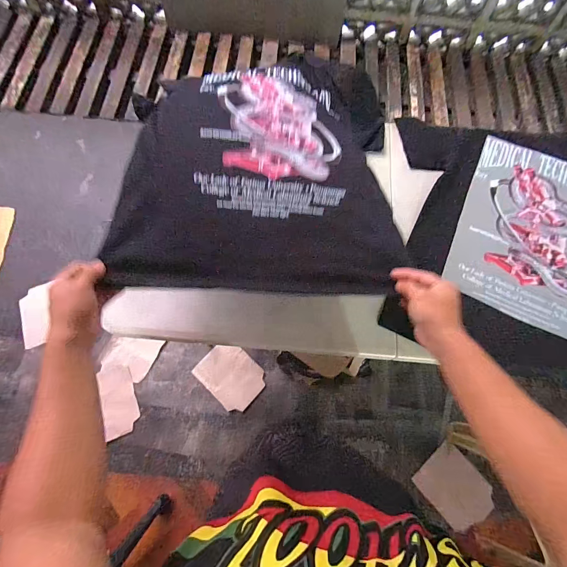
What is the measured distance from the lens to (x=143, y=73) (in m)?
1.917

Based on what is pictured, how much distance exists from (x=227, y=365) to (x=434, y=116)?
174.5 cm

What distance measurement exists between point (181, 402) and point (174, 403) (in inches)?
1.09

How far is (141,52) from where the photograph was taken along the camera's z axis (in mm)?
1977

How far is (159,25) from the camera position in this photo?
6.583 feet

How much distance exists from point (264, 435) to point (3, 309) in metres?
1.335

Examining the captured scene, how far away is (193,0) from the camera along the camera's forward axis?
1.918m

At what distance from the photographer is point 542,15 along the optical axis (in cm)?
178.3

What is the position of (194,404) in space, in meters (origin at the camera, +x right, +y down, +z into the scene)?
(-0.357, 0.485, 1.298)

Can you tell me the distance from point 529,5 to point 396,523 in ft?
8.555

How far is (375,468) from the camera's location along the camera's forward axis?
122.5 cm

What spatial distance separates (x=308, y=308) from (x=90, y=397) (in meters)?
0.416

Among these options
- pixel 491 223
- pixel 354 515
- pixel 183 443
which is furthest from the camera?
pixel 183 443

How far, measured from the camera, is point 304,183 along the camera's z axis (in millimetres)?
573

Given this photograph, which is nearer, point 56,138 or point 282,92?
point 282,92

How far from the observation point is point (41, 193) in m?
1.663

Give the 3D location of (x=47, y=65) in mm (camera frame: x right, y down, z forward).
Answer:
(-1431, -1325, 1951)

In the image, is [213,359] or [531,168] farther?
[213,359]

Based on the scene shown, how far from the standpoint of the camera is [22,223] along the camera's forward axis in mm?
1582

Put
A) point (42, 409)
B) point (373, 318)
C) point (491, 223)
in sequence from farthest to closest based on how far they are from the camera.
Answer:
point (491, 223) > point (373, 318) > point (42, 409)

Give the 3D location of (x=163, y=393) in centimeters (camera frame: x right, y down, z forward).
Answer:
(-48.0, 44.0, 129.8)

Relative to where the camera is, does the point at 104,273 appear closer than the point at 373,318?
Yes

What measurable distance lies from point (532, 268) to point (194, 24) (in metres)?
2.336
